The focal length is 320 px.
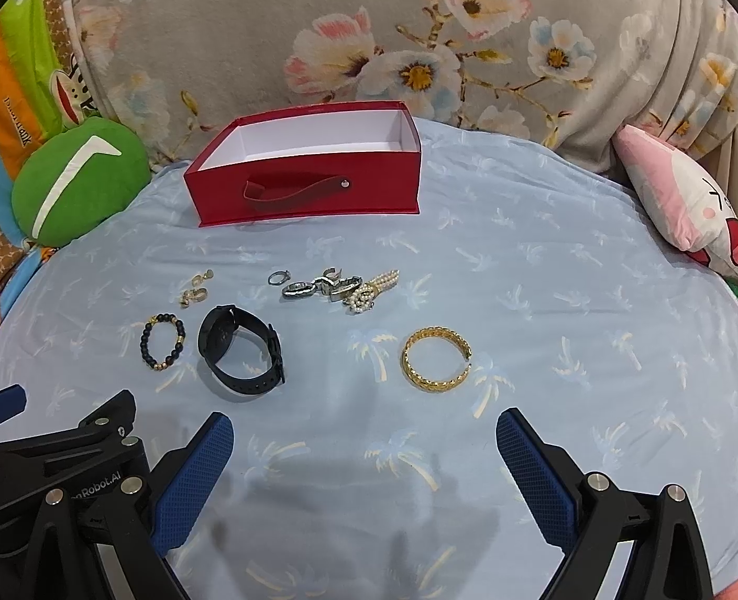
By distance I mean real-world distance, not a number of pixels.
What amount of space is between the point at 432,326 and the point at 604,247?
340mm

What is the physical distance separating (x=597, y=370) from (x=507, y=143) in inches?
20.38

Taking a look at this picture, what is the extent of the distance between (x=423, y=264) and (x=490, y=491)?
0.241 m

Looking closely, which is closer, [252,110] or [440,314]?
[440,314]

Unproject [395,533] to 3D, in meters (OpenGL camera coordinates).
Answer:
(0.017, -0.141, -0.161)

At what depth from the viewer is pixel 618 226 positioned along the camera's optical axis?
1.486 feet

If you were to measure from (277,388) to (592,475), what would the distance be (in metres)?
0.223

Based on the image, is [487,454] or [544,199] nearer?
[487,454]

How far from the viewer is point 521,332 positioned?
278mm

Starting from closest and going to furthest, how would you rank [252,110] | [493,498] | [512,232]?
1. [493,498]
2. [512,232]
3. [252,110]

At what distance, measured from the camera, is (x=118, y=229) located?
0.471m

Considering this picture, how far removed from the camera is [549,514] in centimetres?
6.3

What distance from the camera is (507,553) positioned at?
0.471 feet

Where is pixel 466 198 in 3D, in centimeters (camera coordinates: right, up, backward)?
(15.2, 16.0, -47.9)

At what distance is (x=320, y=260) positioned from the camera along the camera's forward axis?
1.182ft

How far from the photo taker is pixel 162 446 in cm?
19.7

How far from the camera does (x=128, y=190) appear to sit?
56.2cm
